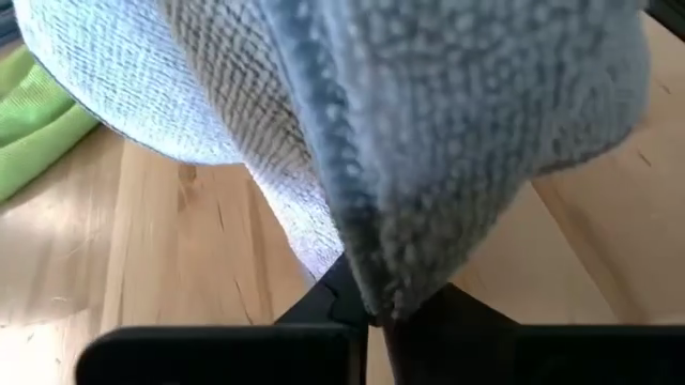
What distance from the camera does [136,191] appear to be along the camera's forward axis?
214 millimetres

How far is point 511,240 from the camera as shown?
14.0cm

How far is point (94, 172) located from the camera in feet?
0.770

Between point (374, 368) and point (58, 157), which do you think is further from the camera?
point (58, 157)

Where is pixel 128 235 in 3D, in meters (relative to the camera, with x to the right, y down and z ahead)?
(-0.125, 0.023, 0.199)

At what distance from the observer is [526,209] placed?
5.69 inches

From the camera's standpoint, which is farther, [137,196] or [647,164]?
[137,196]

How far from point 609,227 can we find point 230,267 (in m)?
0.164

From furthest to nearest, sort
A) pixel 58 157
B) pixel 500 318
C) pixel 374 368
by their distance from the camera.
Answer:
1. pixel 58 157
2. pixel 374 368
3. pixel 500 318

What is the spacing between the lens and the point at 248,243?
0.174 meters

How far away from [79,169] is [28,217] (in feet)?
0.144

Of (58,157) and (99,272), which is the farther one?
(58,157)

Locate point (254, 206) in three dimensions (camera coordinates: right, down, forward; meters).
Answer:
(-0.048, 0.006, 0.184)

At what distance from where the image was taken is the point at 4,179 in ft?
0.787

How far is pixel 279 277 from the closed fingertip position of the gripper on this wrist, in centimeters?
6.8

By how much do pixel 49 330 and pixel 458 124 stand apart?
0.756ft

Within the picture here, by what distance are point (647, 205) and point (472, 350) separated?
134 millimetres

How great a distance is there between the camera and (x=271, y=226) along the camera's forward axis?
176mm

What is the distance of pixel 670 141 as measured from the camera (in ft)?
0.463

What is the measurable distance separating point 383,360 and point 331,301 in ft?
0.266

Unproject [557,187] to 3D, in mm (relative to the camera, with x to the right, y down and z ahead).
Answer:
(89, -3, 145)

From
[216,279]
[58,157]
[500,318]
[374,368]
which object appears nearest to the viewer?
[500,318]

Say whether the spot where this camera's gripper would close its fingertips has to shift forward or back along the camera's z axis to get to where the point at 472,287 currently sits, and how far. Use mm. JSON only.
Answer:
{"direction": "forward", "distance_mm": 26}

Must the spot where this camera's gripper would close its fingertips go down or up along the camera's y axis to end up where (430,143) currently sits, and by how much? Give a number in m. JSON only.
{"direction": "up", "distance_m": 0.028}

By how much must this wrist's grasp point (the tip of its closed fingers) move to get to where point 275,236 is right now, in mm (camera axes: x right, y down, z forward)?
(-44, 1, 62)

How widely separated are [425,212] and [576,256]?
103 mm

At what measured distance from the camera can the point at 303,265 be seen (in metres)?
0.160
